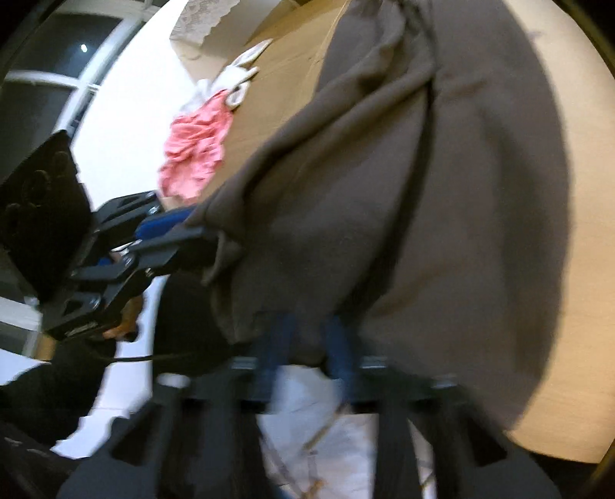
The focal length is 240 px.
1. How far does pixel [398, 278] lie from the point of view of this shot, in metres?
~0.125 metres.
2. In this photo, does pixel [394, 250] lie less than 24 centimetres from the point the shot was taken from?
Yes.
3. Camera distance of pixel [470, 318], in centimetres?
~9.8 centimetres.
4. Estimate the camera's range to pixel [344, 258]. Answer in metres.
~0.120 metres.
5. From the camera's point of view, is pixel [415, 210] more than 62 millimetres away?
Yes.
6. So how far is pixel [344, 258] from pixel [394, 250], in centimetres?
~3.1 centimetres.
